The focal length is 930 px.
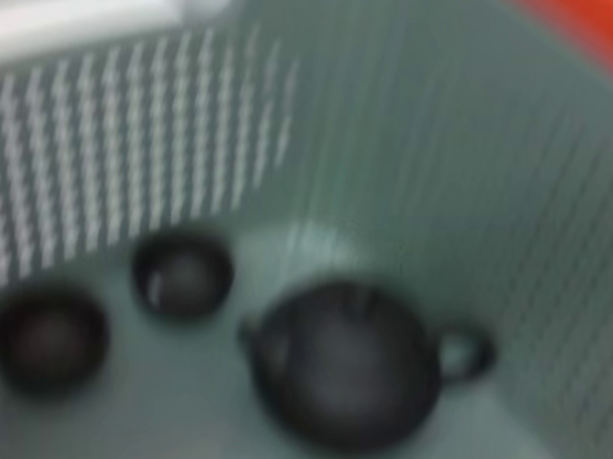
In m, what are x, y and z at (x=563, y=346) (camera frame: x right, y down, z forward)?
(0.107, 0.049, 0.389)

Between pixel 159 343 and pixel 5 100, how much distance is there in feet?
0.42

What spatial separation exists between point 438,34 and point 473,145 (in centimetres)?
5.0

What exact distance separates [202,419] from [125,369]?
40 millimetres

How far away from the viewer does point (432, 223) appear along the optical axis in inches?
17.15

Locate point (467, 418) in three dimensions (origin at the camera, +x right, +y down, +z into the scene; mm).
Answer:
(70, 82, 409)

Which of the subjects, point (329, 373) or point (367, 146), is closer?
point (329, 373)

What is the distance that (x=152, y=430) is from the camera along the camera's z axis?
1.267ft

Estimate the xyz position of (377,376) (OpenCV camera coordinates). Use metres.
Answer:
(0.028, 0.059, 0.376)

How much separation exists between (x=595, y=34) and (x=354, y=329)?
14.5 centimetres

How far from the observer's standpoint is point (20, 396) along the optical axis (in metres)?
0.39

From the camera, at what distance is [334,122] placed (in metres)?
0.44

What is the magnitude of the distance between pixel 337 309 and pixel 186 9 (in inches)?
5.22

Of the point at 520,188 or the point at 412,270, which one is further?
the point at 412,270

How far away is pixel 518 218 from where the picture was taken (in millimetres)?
389

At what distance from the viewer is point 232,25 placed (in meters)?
0.37

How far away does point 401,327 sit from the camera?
38.0 cm

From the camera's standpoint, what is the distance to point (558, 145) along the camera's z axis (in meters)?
0.36

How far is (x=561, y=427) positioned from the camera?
404 millimetres

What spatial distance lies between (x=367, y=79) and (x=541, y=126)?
9.5 centimetres
